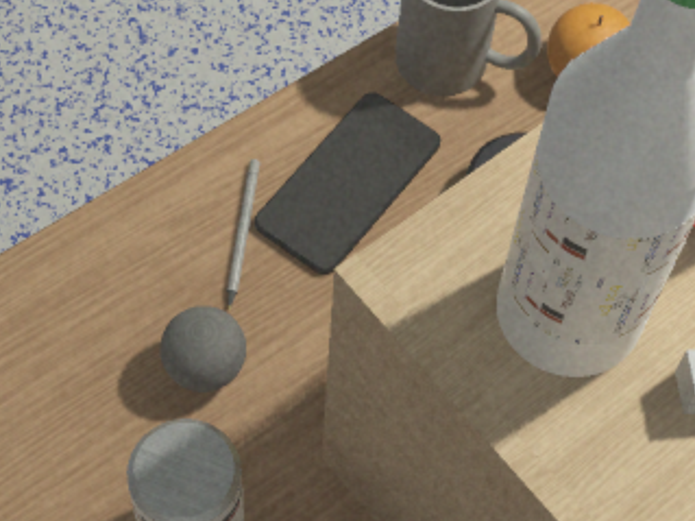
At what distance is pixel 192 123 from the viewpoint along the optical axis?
7.090 feet

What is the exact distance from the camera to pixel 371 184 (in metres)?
1.196

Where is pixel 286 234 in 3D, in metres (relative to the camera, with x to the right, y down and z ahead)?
(-0.042, -0.018, 1.176)

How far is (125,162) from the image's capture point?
2132 mm

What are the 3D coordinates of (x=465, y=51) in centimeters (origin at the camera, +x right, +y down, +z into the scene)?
(8.3, -14.8, 119.1)

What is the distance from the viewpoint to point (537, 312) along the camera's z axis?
2.614ft

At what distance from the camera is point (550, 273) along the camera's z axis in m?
0.759

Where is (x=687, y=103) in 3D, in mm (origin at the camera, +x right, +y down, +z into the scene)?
(131, -61, 648)

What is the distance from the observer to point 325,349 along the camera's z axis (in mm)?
1147

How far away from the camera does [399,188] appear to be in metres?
1.196

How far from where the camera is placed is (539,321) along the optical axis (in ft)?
2.631

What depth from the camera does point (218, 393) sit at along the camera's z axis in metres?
1.130
